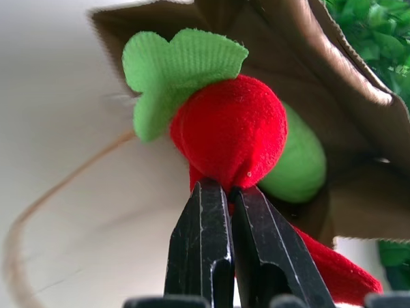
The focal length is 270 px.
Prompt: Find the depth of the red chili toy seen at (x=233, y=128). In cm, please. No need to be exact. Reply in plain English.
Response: The z-distance from the camera to the red chili toy seen at (x=233, y=128) is 9 centimetres.

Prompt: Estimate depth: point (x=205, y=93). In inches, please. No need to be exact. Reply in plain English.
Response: The camera sees point (x=205, y=93) at a depth of 4 inches.

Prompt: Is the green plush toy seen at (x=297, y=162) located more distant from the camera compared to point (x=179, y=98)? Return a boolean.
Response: True

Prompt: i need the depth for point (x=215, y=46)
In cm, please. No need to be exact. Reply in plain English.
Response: Along the camera's viewing axis, point (x=215, y=46) is 9 centimetres out.

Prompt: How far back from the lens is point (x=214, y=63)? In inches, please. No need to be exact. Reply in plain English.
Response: From where the picture was taken, point (x=214, y=63) is about 4 inches away.

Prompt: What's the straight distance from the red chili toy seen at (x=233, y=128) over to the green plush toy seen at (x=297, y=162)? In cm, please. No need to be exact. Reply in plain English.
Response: The red chili toy seen at (x=233, y=128) and the green plush toy seen at (x=297, y=162) sit about 10 centimetres from each other.

